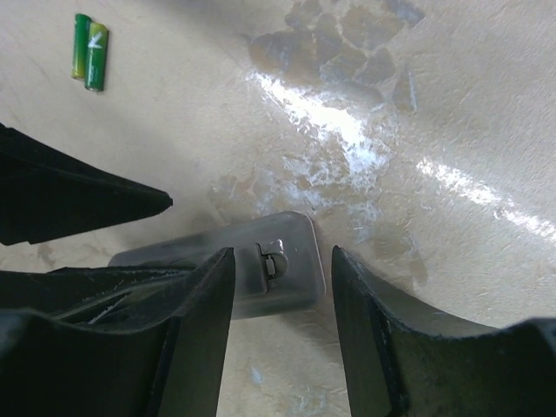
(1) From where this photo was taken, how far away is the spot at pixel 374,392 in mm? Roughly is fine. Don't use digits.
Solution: seventy-eight millimetres
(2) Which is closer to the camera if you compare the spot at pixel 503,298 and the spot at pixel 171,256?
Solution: the spot at pixel 503,298
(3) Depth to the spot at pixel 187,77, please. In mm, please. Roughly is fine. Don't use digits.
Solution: two hundred eight millimetres
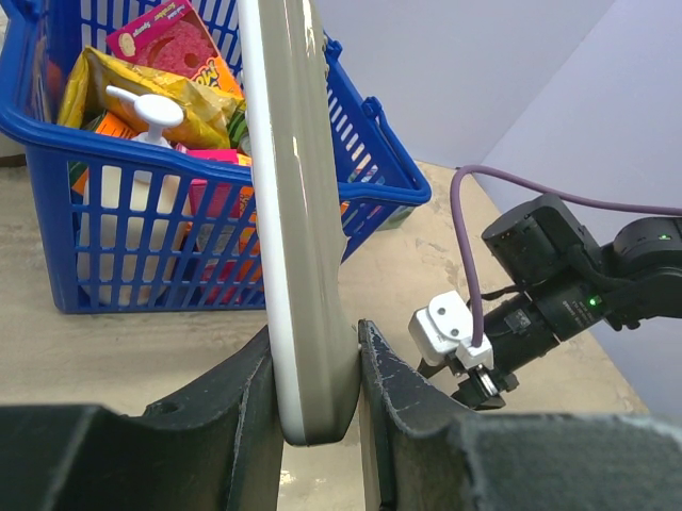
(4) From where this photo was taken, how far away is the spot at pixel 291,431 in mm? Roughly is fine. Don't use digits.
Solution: ninety-nine millimetres
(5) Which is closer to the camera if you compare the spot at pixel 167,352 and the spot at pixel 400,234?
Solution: the spot at pixel 167,352
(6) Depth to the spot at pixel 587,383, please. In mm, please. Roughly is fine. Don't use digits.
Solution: six hundred fifty-one millimetres
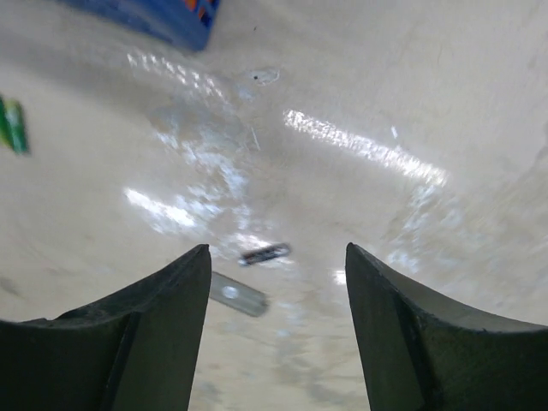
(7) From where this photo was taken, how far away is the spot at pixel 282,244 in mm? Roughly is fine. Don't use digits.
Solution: two hundred ninety-four millimetres
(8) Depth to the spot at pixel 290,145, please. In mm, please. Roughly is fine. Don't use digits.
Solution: two hundred eighty-one millimetres
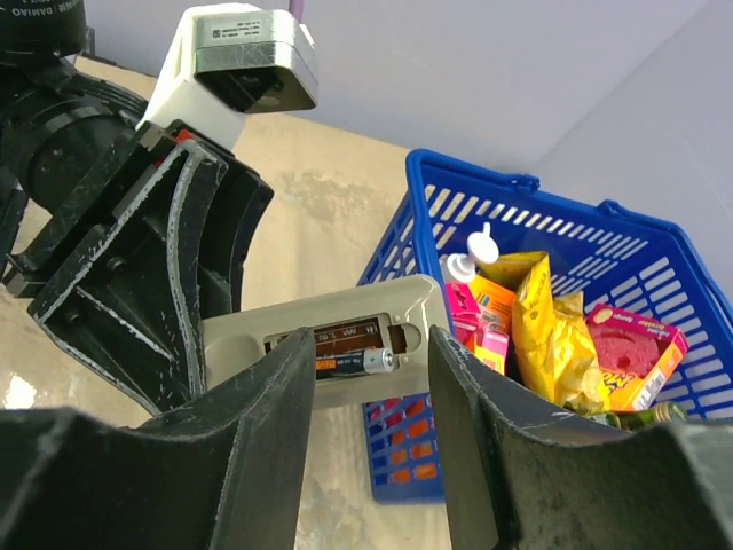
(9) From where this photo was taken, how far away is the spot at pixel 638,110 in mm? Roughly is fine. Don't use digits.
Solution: six hundred seventy-eight millimetres
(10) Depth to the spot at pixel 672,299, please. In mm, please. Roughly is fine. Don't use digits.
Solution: five hundred twenty-seven millimetres
